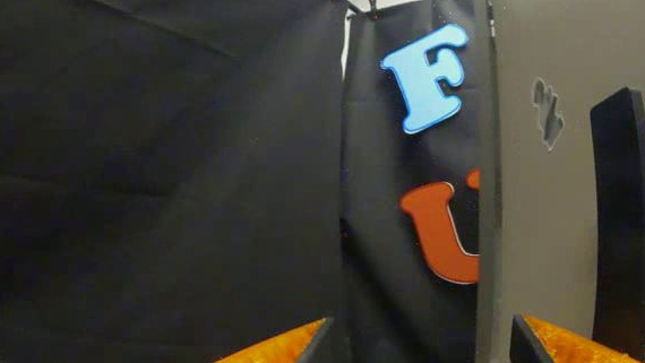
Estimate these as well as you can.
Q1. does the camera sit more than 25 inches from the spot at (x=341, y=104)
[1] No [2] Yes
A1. [2] Yes

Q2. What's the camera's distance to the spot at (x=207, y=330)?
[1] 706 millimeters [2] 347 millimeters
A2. [1] 706 millimeters

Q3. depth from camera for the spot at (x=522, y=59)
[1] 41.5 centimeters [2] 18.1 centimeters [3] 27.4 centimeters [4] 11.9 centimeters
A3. [3] 27.4 centimeters

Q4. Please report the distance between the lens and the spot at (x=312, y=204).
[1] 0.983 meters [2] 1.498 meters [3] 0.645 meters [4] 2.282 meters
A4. [1] 0.983 meters

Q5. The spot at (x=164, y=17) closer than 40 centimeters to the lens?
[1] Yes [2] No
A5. [2] No

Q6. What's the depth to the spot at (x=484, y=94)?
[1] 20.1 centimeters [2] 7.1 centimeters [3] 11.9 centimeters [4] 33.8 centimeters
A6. [4] 33.8 centimeters

